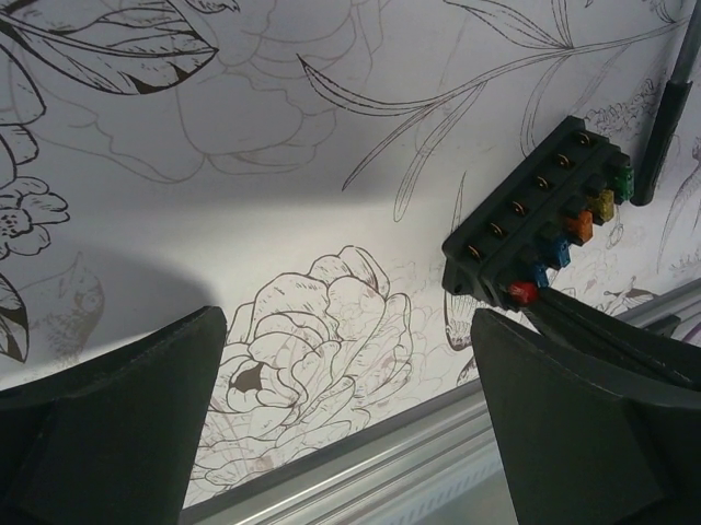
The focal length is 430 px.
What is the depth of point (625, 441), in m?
0.065
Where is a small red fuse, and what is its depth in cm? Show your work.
Position in the image: (524, 292)
Edges: (508, 293), (537, 293)
Size in pixels = 537 - 508 = 29 px
Physical size ≈ 1.3 cm
Distance from the camera = focal length · physical size / size in pixels = 430 · 1.3 / 29 = 19.3 cm
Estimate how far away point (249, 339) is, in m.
0.172
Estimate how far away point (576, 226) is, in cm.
20.2
